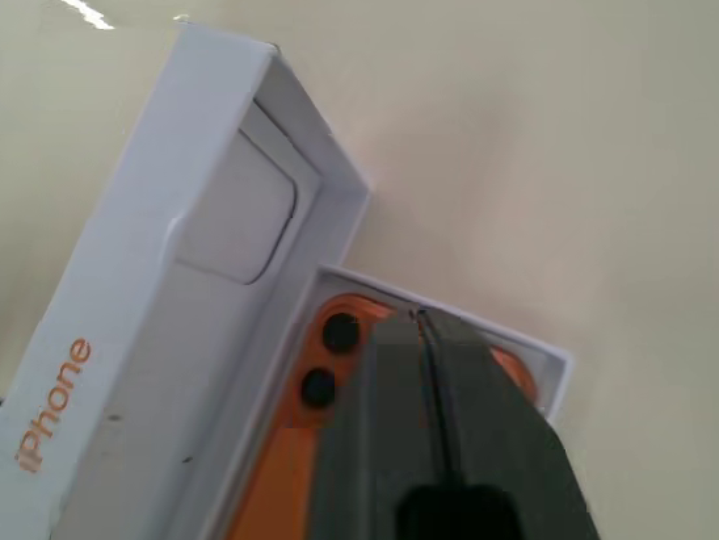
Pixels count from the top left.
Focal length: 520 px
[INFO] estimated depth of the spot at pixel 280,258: 0.169 metres.
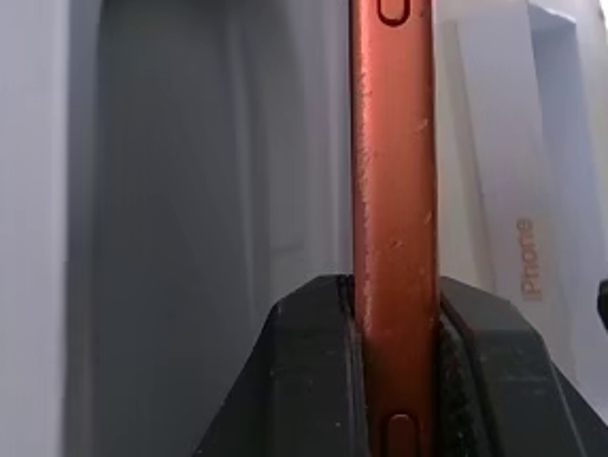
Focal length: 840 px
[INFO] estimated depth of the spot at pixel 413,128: 0.082 metres.
